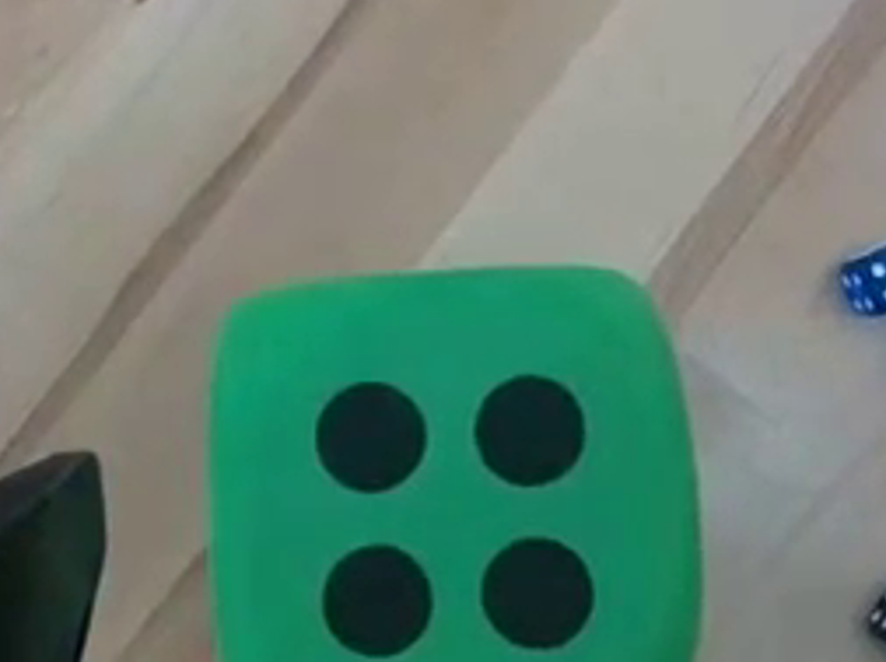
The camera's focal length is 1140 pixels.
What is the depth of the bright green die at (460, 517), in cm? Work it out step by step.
Actual size ≈ 7.7 cm
Endpoints: (207, 526), (697, 510)
Apparent size = √((697 − 207)² + (526 − 510)²) = 490 px
Depth = focal length × actual size ÷ apparent size = 1140 × 7.7 ÷ 490 = 17.9 cm
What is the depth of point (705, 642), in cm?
25.6
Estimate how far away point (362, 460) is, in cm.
17.8
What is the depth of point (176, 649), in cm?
25.5
